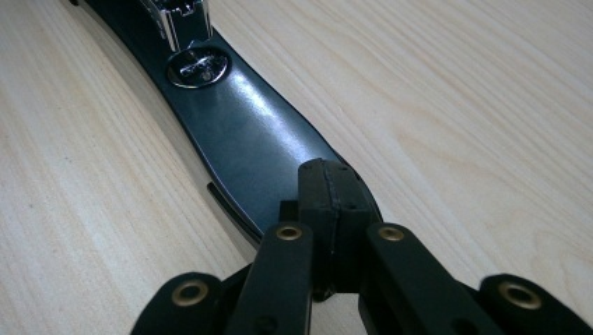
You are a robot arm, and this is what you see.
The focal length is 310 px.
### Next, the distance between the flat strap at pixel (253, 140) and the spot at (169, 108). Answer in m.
~0.039 m

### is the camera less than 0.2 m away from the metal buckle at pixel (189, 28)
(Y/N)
Y

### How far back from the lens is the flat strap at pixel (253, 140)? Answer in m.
The flat strap at pixel (253, 140) sits about 0.121 m away.

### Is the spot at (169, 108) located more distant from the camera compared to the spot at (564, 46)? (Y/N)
N

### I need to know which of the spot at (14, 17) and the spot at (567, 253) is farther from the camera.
That would be the spot at (14, 17).

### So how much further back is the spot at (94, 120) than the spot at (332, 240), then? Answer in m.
It's 0.057 m farther away.

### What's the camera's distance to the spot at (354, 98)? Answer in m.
It's about 0.156 m away.

